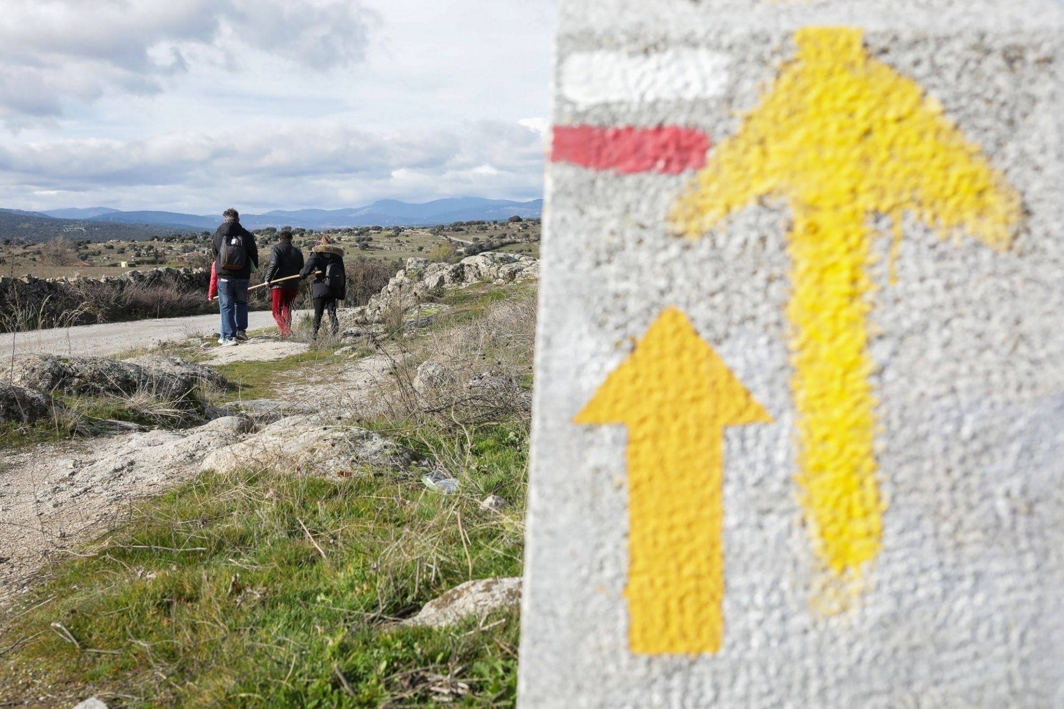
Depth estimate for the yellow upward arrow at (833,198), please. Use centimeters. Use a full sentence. The yellow upward arrow at (833,198) lies at roughly 57.9 cm from the camera.
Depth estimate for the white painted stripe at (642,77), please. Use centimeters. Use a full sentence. The white painted stripe at (642,77) lies at roughly 58.4 cm from the camera.
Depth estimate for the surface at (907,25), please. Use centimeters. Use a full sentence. The surface at (907,25) lies at roughly 57.8 cm from the camera.
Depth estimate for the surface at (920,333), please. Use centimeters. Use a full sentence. The surface at (920,333) lies at roughly 57.5 cm from the camera.
